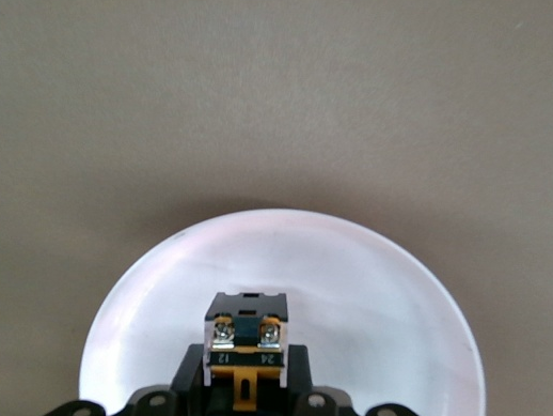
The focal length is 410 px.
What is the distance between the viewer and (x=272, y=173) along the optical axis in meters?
0.194

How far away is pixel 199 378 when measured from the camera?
0.137m

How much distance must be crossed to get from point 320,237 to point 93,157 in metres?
0.114

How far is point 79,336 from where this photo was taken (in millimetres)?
208

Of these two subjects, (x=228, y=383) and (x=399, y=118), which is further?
(x=399, y=118)

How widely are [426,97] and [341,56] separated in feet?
0.141

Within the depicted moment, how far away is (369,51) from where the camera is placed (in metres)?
0.186

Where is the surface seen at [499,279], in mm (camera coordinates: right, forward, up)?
(107, 195, -34)

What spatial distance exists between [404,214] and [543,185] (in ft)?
0.214

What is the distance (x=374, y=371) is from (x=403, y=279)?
0.049 meters

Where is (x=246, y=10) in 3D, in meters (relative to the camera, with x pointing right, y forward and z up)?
(-0.014, 0.186, 0.088)

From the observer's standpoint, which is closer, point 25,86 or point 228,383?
point 228,383

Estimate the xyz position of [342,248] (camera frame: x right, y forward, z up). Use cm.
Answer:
(3.1, 19.2, -1.9)

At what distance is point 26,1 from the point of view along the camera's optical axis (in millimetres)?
189

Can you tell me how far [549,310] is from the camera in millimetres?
196

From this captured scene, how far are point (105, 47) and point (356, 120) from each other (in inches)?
4.70

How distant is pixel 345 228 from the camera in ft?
0.616

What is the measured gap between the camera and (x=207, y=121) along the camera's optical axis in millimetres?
192

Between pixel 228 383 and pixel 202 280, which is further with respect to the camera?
pixel 202 280

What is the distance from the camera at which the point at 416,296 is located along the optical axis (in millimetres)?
192

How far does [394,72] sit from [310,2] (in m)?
0.048
